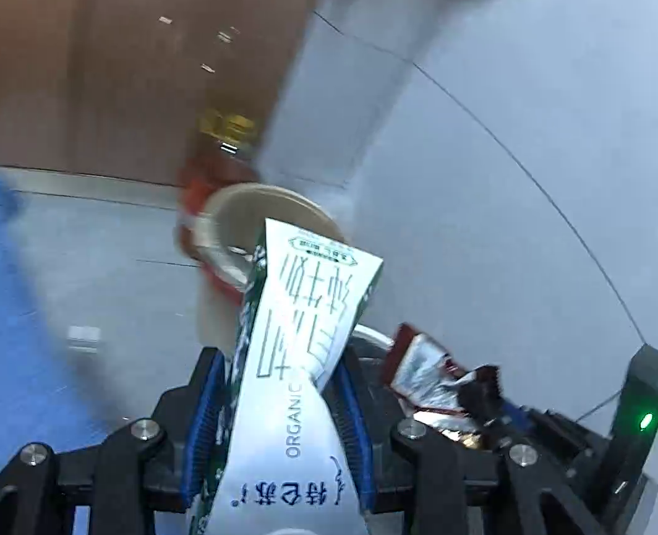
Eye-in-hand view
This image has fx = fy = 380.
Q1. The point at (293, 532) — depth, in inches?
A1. approx. 2.7 inches

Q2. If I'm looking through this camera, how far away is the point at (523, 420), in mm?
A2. approx. 237 millimetres

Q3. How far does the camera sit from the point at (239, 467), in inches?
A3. approx. 2.9 inches

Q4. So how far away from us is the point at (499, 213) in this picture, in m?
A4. approx. 0.438 metres

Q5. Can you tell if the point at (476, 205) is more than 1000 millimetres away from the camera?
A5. nope

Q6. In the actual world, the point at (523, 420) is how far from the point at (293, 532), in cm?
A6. approx. 23.2 centimetres

